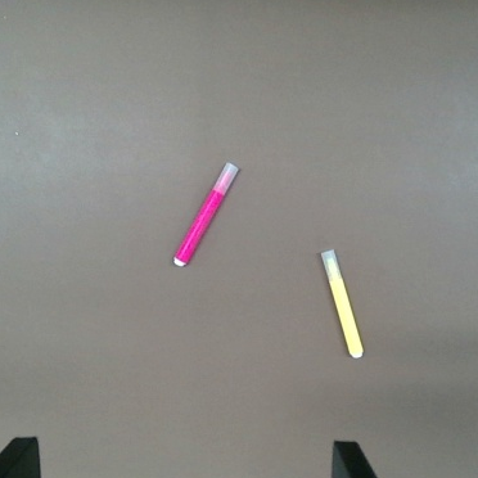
[request] Side offset from my fingertips to the yellow pen at (343, 302) (centimeters)?
[reply] 15.4 cm right
[request] does the magenta pen at (204, 215) fall within 30 cm of gripper tips
[reply] No
[request] Checking: how far is the yellow pen at (343, 302) from my camera right now (centimeters)?
[reply] 57.9 cm
